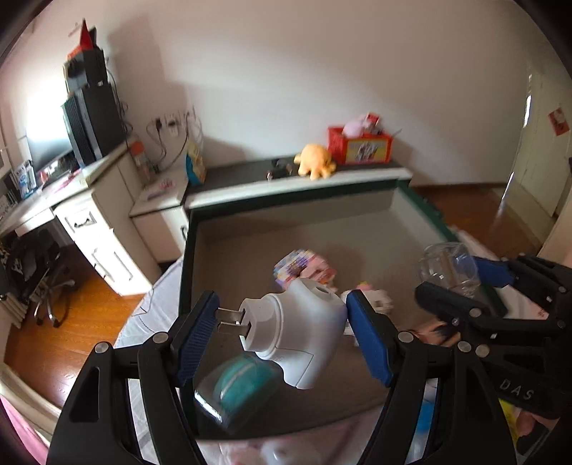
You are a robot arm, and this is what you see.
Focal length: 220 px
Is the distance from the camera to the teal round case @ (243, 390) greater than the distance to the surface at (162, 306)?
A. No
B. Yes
A
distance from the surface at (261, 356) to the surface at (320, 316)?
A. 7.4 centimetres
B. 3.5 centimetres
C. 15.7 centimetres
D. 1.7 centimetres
B
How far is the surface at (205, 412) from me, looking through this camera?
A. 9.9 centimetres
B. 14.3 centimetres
A
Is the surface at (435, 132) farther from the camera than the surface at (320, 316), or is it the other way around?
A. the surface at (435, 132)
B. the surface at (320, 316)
A
